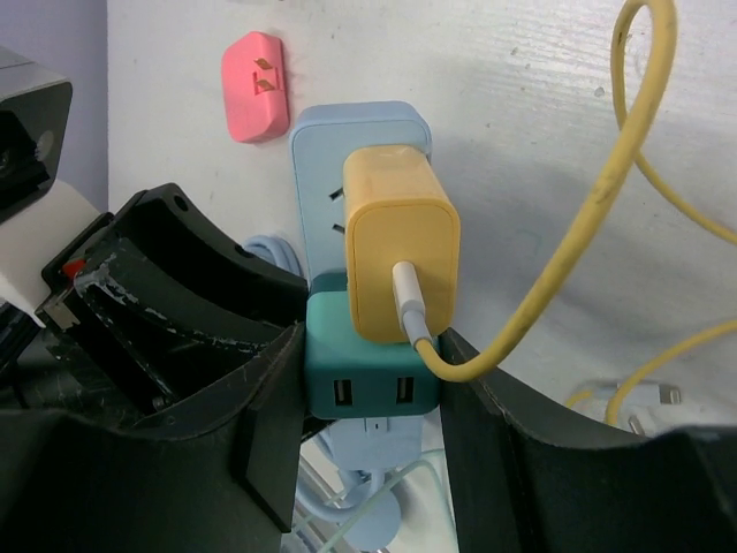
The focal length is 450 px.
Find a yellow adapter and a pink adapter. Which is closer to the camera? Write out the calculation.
Yellow adapter: at (400, 213), depth ≈ 10.9 cm
Pink adapter: at (255, 86), depth ≈ 29.3 cm
Comparison: 10.9 < 29.3
Closer: yellow adapter
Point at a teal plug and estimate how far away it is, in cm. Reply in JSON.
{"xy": [359, 379], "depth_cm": 12.6}
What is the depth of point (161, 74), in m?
0.421
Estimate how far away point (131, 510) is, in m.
0.048
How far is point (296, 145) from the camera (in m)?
0.137
